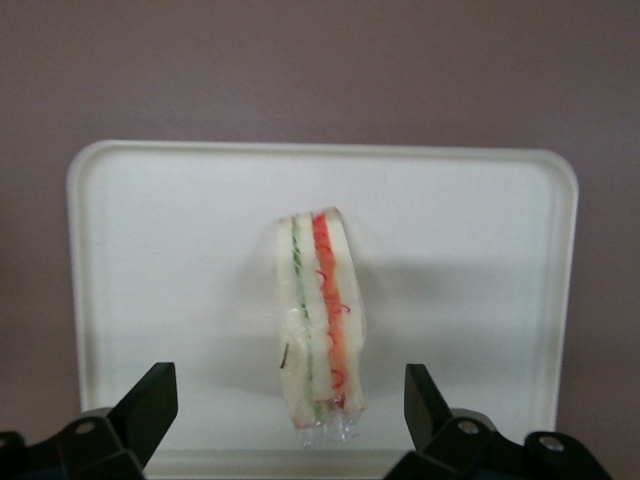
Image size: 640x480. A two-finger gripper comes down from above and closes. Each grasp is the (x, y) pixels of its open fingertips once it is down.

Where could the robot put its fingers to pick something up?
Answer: [[273, 357], [378, 353]]

